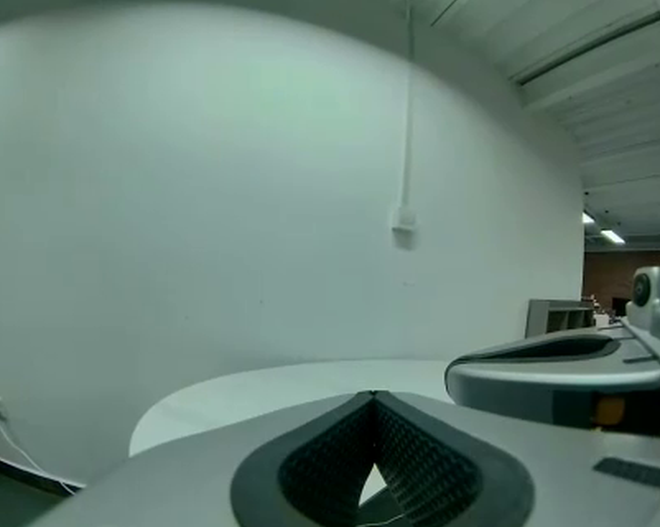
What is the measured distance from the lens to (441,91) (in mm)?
1046

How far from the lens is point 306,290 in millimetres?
878

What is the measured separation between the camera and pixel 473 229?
1082mm

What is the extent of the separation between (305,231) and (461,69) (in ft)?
4.30

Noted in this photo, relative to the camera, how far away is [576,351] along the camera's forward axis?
0.306 feet

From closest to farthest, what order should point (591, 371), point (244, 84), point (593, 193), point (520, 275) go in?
point (591, 371), point (244, 84), point (520, 275), point (593, 193)

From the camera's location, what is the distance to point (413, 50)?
3.305 feet

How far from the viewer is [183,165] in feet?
2.54

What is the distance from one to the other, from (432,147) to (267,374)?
1143mm

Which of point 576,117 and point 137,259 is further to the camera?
point 576,117

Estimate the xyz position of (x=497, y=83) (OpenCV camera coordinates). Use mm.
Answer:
(1035, -1191, 1176)

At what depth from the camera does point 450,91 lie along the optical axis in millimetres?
1062

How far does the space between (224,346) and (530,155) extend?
1985 millimetres

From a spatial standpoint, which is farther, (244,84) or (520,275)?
(520,275)

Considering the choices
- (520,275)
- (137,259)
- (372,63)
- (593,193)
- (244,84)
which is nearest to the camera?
(137,259)

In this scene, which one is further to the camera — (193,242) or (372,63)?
(372,63)

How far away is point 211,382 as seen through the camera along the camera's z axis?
64.9 centimetres

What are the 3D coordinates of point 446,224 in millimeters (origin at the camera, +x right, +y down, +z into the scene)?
(525, -180, 1038)

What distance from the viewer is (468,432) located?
5.7 centimetres

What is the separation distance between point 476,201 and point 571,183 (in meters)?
1.30

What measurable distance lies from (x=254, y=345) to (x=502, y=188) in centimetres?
143.7

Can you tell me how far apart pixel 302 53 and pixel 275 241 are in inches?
31.33

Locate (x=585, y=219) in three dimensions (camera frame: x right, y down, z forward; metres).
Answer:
(3.238, -0.606, 2.190)
